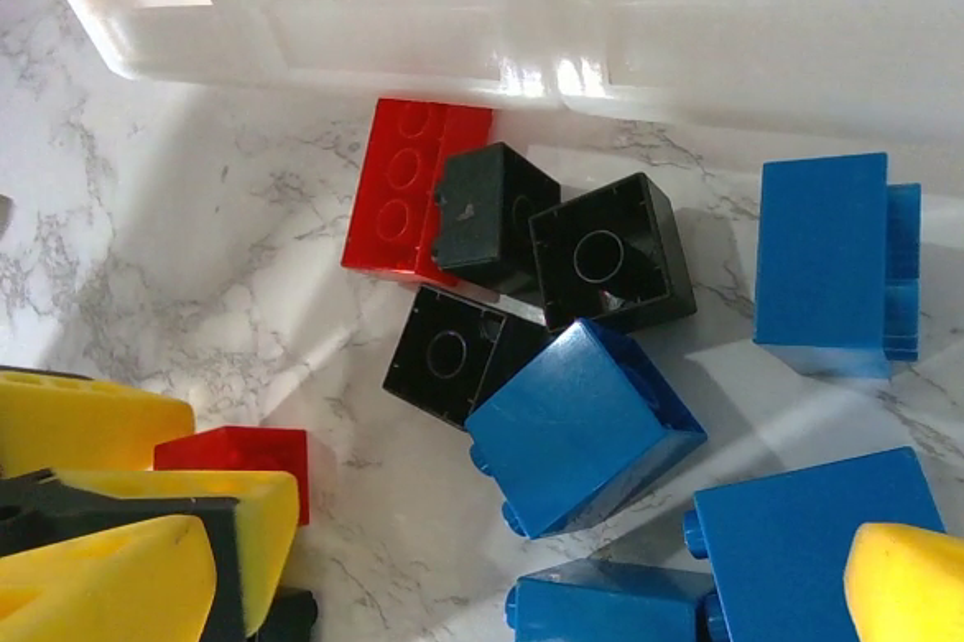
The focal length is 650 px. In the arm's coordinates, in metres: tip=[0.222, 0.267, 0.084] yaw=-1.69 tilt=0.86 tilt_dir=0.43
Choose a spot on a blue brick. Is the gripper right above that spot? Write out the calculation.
Blue brick: at (601, 628)
Spot straight below the gripper: (687, 529)
Error right in the picture ≈ -0.007 m
Error up in the picture ≈ -0.017 m
Picture right, in the arm's axes = (cos(yaw), sin(yaw)) = (cos(-1.69), sin(-1.69)) = (-0.119, -0.993)
Picture up, in the arm's axes = (-sin(yaw), cos(yaw)) = (0.993, -0.119)
Move = error right × picture right + error up × picture up = -0.007 × (-0.119, -0.993) + (-0.017) × (0.993, -0.119) = (-0.016, 0.009) m
Target = tip + move = (0.222, 0.267) + (-0.016, 0.009) = (0.206, 0.276) m
Length of the move = √((-0.016)² + 0.009²) = 0.018 m
Lined up (within 0.02 m)? 0.018 < 0.02, so yes
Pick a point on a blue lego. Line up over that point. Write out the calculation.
Blue lego: at (839, 265)
Spot straight below the gripper: (687, 529)
Error right in the picture ≈ 0.043 m
Error up in the picture ≈ 0.043 m
Picture right, in the arm's axes = (cos(yaw), sin(yaw)) = (cos(-1.69), sin(-1.69)) = (-0.119, -0.993)
Picture up, in the arm's axes = (-sin(yaw), cos(yaw)) = (0.993, -0.119)
Move = error right × picture right + error up × picture up = 0.043 × (-0.119, -0.993) + 0.043 × (0.993, -0.119) = (0.038, -0.048) m
Target = tip + move = (0.222, 0.267) + (0.038, -0.048) = (0.260, 0.219) m
Length of the move = √(0.038² + (-0.048)²) = 0.061 m
Lined up before the move (within 0.02 m)? 0.061 ≥ 0.02, so no
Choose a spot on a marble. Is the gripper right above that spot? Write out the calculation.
Marble: at (173, 226)
Spot straight below the gripper: (687, 529)
Error right in the picture ≈ -0.229 m
Error up in the picture ≈ 0.123 m
Picture right, in the arm's axes = (cos(yaw), sin(yaw)) = (cos(-1.69), sin(-1.69)) = (-0.119, -0.993)
Picture up, in the arm's axes = (-sin(yaw), cos(yaw)) = (0.993, -0.119)
Move = error right × picture right + error up × picture up = -0.229 × (-0.119, -0.993) + 0.123 × (0.993, -0.119) = (0.149, 0.213) m
Target = tip + move = (0.222, 0.267) + (0.149, 0.213) = (0.371, 0.480) m
Length of the move = √(0.149² + 0.213²) = 0.260 m
Lined up (within 0.02 m)? 0.260 ≥ 0.02, so no
